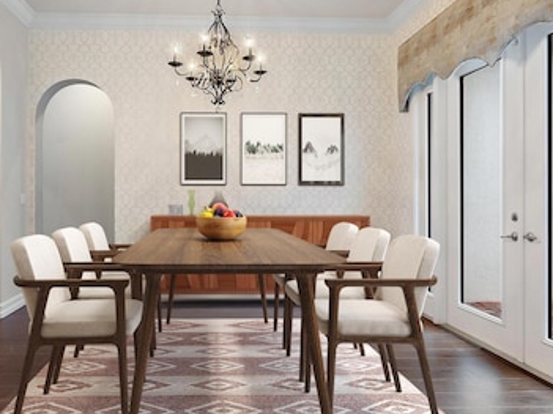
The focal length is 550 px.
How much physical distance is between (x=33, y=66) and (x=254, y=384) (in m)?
4.07

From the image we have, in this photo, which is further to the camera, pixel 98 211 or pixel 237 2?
pixel 98 211

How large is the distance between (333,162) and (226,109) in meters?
1.25

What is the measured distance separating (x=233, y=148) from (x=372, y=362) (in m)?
2.87

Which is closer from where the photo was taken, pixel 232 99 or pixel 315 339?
pixel 315 339

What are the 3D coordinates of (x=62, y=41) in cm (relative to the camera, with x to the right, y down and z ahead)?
(-219, -169, 541)

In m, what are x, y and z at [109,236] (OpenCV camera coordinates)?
(-2.27, 0.40, 7.26)

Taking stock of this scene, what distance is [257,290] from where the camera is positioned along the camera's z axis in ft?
17.9

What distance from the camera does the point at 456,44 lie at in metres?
4.16

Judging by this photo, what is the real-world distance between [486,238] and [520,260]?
51 cm

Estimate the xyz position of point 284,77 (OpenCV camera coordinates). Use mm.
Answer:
(69, -1342, 5739)

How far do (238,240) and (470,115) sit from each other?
2.07 meters

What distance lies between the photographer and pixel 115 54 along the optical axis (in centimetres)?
548

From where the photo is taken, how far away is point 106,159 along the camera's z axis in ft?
25.1

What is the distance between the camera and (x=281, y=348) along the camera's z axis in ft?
12.6

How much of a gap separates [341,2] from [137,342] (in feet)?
13.6

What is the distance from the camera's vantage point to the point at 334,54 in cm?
581

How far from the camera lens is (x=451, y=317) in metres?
4.52

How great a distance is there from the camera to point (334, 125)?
5829 mm

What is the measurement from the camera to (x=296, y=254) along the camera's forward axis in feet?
8.51

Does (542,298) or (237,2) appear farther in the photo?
(237,2)

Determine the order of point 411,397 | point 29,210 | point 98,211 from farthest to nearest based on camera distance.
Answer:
point 98,211 > point 29,210 > point 411,397

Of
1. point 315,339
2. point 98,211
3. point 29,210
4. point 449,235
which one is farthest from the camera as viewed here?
point 98,211
